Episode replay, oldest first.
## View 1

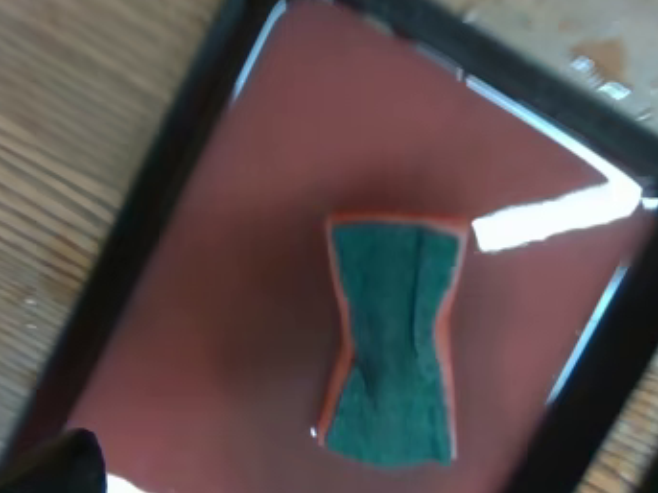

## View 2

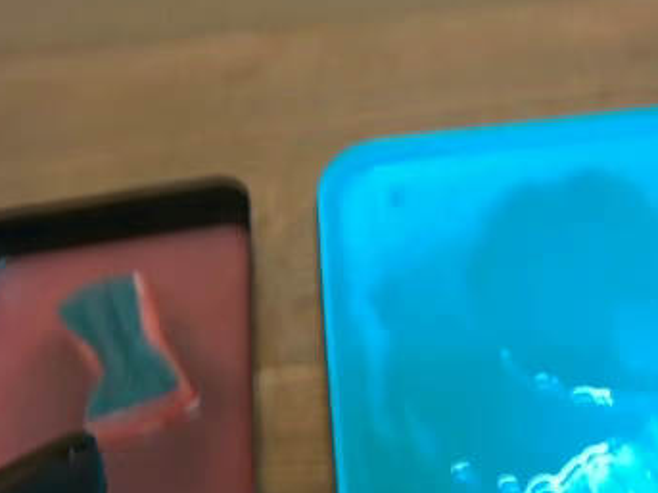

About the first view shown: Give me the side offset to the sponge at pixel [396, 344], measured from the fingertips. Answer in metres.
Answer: 0.003 to the left
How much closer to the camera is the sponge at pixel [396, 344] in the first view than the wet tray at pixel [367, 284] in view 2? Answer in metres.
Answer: 0.158
